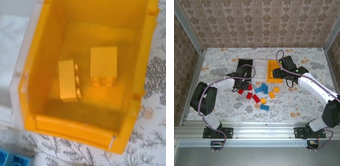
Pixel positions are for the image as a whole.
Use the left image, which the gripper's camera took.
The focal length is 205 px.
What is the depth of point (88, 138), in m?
0.23
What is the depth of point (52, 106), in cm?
28.1
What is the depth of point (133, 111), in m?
0.19
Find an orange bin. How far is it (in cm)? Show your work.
Position in the image: (142, 69)
Edges: (32, 41), (145, 70)
Size in the image = sqrt((145 - 32)^2 + (70 - 41)^2) = 117 px
True size ≈ 12.0 cm
Depth = focal length * true size / size in the image = 205 * 12.0 / 117 = 21.0 cm
